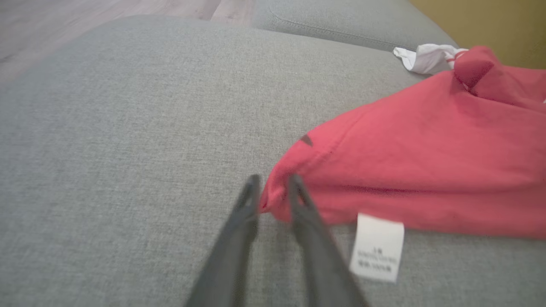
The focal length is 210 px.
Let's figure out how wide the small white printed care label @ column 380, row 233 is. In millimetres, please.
About 28 mm.
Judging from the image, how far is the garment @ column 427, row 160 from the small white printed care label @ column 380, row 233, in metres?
About 0.053 m.
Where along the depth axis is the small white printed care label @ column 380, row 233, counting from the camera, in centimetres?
About 11.7 cm.
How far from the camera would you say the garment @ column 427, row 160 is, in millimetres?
About 123 mm.
